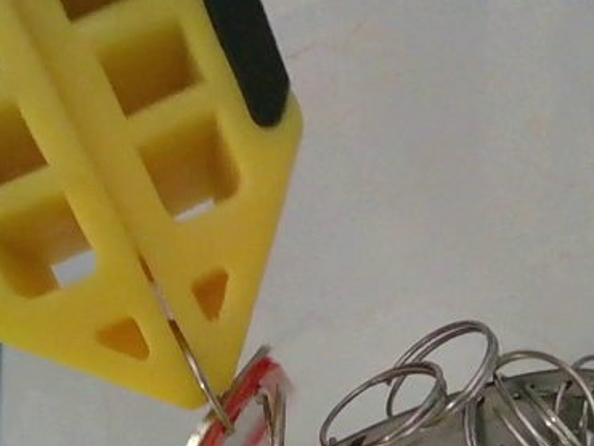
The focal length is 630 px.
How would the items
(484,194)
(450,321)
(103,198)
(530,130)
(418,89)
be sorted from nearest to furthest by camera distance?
1. (103,198)
2. (450,321)
3. (484,194)
4. (530,130)
5. (418,89)

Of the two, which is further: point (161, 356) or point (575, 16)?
point (575, 16)

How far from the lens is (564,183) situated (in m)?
0.31

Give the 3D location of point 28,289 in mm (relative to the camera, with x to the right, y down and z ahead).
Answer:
(-32, 8, 73)

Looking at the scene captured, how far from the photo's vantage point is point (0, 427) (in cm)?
29.8

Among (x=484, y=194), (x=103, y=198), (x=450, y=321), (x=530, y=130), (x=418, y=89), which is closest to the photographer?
(x=103, y=198)

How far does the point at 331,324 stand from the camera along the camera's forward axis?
0.29 metres

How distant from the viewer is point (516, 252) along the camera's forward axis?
29.5 centimetres

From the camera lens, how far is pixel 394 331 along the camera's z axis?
0.28 metres

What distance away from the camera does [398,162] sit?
35.0 cm

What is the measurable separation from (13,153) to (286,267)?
25.1 centimetres

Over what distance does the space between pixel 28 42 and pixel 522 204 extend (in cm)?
28.2

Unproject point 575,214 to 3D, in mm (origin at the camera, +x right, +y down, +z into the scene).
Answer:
(131, -4, 301)

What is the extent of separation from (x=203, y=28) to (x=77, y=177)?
0.072 ft

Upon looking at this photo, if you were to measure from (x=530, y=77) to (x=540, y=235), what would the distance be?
115mm

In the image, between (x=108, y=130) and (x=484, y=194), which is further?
(x=484, y=194)

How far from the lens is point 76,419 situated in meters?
0.29

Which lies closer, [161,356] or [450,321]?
[161,356]

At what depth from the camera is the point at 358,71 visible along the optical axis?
0.41 metres

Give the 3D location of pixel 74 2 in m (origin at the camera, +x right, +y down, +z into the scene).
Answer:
(-0.026, -0.025, 0.074)

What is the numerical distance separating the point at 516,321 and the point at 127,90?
0.23 m

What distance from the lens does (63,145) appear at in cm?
6.9

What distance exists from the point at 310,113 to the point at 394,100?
0.05 metres
